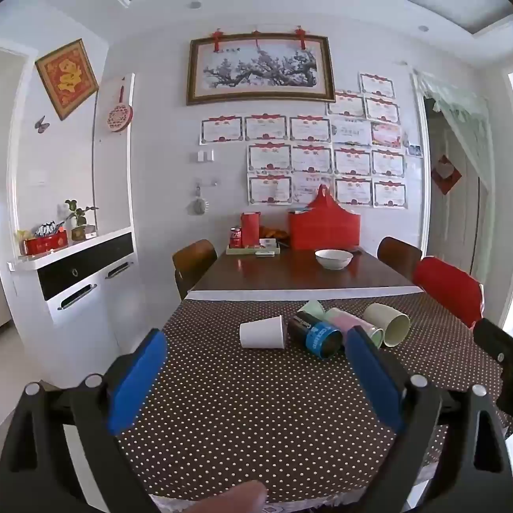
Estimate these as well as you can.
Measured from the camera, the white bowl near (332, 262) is 39 inches away.
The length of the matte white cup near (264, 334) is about 4 inches.
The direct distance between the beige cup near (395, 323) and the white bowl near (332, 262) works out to 21 inches.
